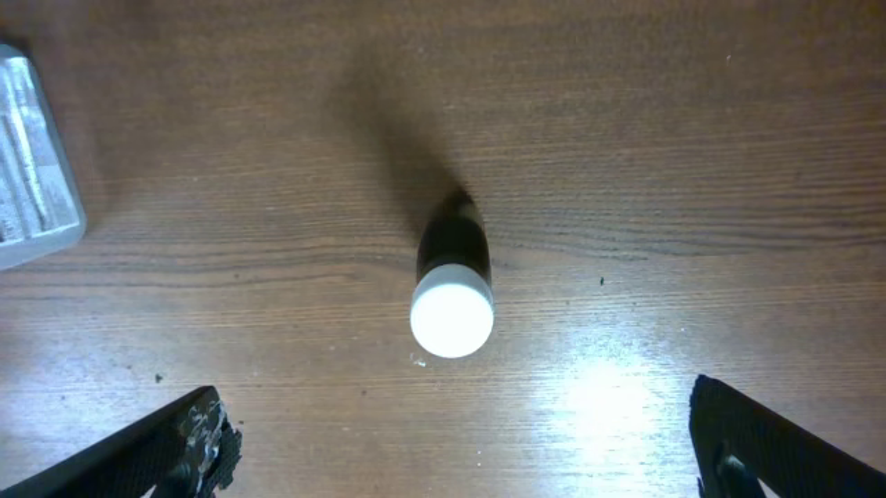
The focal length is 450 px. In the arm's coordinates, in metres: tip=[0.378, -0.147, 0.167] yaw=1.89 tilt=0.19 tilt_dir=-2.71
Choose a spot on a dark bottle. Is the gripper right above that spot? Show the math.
Dark bottle: pixel (453, 311)
Where the gripper would land: (443, 308)
Gap right in the image ≈ 0.004 m
Gap up in the image ≈ -0.001 m
Image right, in the arm's axes = (cos(yaw), sin(yaw)) = (cos(1.89), sin(1.89)) = (-0.314, 0.949)
Image up, in the arm's axes = (-sin(yaw), cos(yaw)) = (-0.949, -0.314)
Move = gap right * image right + gap up * image up = 0.004 * (-0.314, 0.949) + (-0.001) * (-0.949, -0.314) = (0.000, 0.004) m
Goal = tip + move = (0.378, -0.147) + (0.000, 0.004) = (0.378, -0.143) m
Distance to move = sqrt(0.000^2 + 0.004^2) = 0.004 m
Lined up (within 0.02 m)? 0.004 < 0.02, so yes
